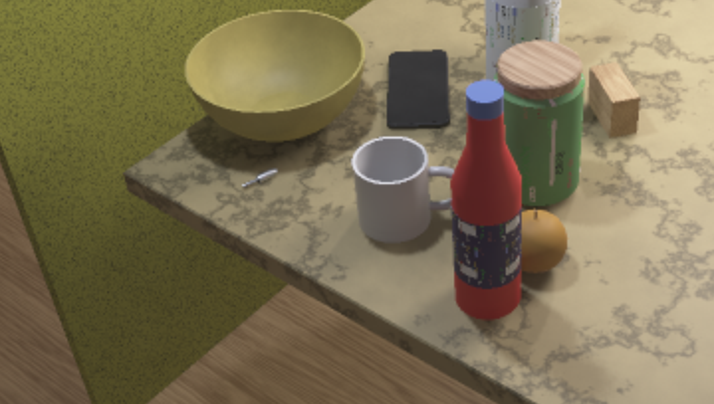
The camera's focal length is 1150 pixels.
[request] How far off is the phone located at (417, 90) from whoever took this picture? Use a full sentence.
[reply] The phone located at (417, 90) lies at roughly 1.29 metres from the camera.
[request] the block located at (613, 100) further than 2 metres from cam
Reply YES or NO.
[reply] NO
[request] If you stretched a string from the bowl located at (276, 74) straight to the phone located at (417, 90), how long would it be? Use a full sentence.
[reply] Measured point to point, the bowl located at (276, 74) and the phone located at (417, 90) are 0.17 metres apart.
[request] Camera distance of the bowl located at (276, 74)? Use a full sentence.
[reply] The distance between the lens and the bowl located at (276, 74) is 1.33 metres.
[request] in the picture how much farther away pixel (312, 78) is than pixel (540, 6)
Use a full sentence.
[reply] From the viewpoint, pixel (312, 78) is farther than pixel (540, 6) by approximately 0.18 metres.
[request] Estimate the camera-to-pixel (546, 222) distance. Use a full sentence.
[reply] Pixel (546, 222) sits 1.04 metres from the camera.
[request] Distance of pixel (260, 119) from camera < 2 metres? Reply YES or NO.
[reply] YES
